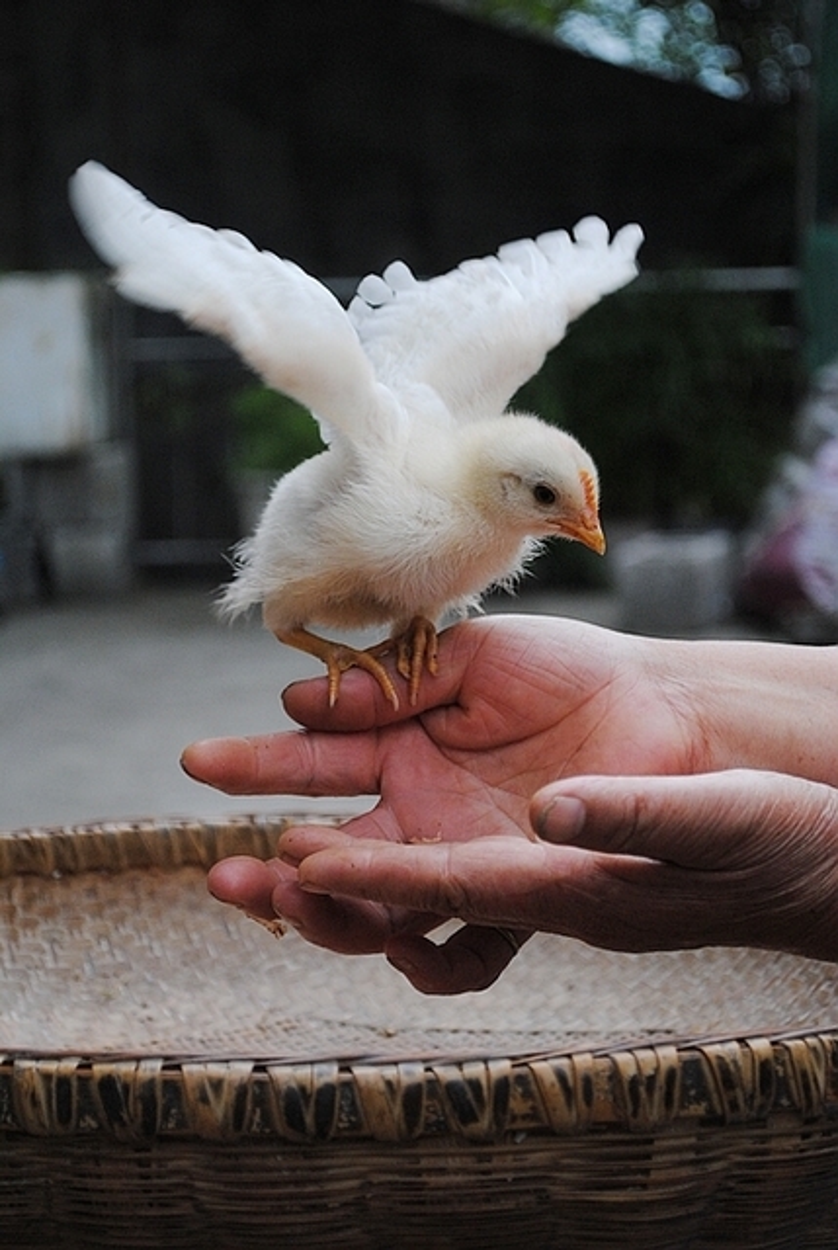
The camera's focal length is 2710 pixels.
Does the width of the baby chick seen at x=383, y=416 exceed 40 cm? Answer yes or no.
no
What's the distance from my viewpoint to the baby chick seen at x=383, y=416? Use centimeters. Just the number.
83.2
